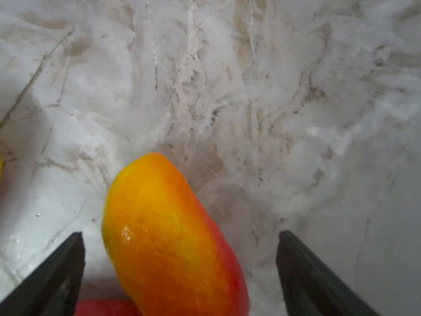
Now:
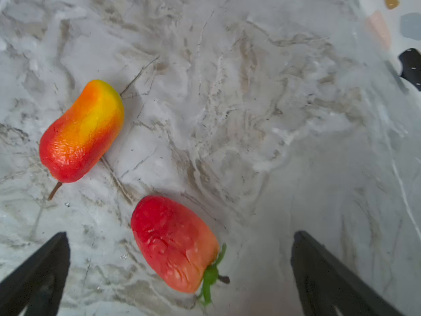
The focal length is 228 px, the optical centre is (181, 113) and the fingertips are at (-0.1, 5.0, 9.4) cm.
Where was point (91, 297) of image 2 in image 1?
out of view
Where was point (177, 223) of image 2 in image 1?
out of view
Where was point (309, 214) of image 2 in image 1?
[394, 283]
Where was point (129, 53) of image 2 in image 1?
[17, 34]
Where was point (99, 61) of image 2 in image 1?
out of view
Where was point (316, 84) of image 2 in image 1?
[391, 24]
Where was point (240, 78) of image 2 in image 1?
[234, 42]
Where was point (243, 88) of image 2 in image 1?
[242, 60]
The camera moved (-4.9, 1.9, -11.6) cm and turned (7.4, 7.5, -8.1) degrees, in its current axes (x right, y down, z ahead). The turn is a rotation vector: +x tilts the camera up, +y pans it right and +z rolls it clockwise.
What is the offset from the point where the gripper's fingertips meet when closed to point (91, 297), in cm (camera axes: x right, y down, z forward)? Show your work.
Same point in image 1: out of view, so can't triangulate
Estimated depth ≈ 18.4 cm
Right of the camera ≈ -7.3 cm
Down from the camera ≈ 14.0 cm
Offset = (right, down, depth) - fingertips = (-7.3, 14.0, 18.4) - (-0.1, 5.0, 9.4) = (-7.2, 9.0, 9.0) cm
Between the fingers? no
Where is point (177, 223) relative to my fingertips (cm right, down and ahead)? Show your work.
Same point in image 1: out of view, so can't triangulate
Estimated depth ≈ 17.3 cm
Right of the camera ≈ -0.3 cm
Down from the camera ≈ 7.8 cm
Offset = (right, down, depth) - fingertips = (-0.3, 7.8, 17.3) - (-0.1, 5.0, 9.4) = (-0.2, 2.8, 7.9) cm
Between the fingers? no
